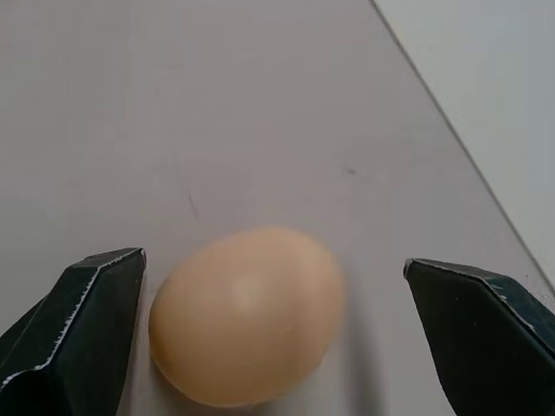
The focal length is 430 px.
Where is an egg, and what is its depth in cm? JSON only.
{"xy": [247, 313], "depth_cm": 8.6}
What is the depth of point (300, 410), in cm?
10.9
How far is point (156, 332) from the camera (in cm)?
9.0
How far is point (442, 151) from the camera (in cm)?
18.1
